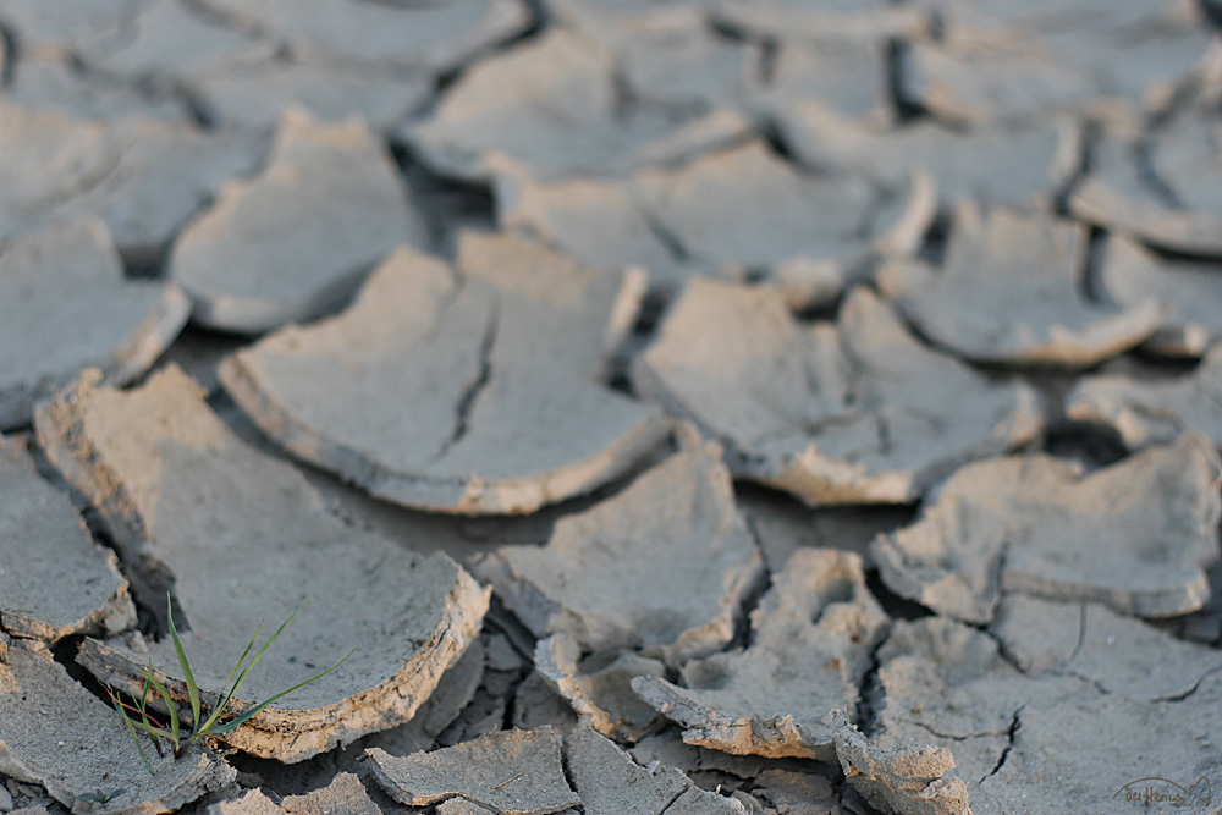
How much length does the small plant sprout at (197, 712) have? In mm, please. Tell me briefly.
around 63 millimetres

